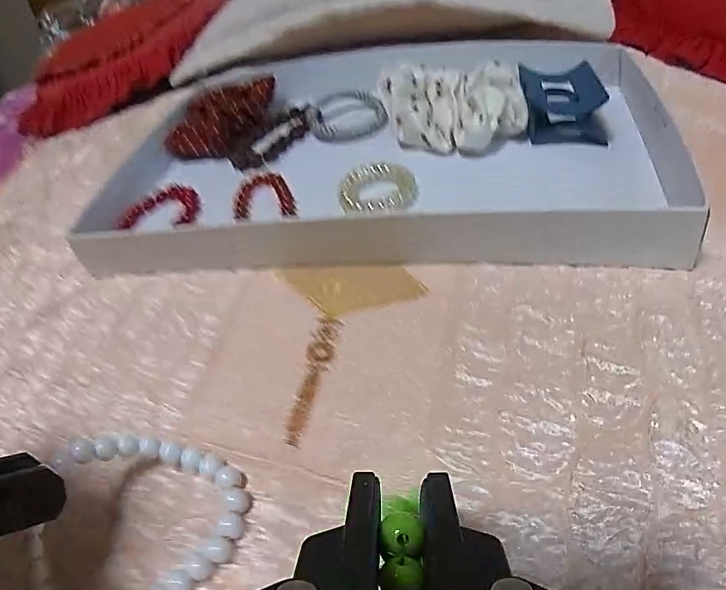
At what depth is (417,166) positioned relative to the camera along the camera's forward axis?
0.296 metres

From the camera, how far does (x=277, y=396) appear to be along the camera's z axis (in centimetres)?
20.2

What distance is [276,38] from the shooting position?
0.454 m

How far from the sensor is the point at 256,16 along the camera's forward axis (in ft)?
1.512

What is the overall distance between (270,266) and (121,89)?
0.385 meters

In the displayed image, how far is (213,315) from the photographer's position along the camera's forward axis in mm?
244

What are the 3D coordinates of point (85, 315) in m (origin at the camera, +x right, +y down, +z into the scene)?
(-0.158, 0.008, 0.271)

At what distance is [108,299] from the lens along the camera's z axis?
0.276 meters

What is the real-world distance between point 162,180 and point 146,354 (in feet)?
0.580

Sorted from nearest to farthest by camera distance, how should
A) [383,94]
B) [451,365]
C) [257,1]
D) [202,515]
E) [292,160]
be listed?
[202,515] → [451,365] → [383,94] → [292,160] → [257,1]

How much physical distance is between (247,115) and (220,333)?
0.197 m

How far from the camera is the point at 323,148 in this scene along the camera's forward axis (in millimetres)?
335

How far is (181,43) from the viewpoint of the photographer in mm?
514

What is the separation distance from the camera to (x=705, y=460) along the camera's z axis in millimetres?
143

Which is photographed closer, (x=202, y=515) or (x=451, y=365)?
(x=202, y=515)

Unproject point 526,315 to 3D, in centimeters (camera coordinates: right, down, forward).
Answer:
(6.6, 0.8, 20.5)

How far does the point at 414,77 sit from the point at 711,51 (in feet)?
0.890

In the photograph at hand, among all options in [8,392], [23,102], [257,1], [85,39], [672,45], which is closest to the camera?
[8,392]

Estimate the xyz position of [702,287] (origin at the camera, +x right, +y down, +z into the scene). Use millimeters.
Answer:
(146, -7, 195)

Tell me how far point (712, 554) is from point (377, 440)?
0.395 ft

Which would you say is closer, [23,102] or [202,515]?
[202,515]

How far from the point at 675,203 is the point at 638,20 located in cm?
28.9

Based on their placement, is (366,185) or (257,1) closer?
(366,185)
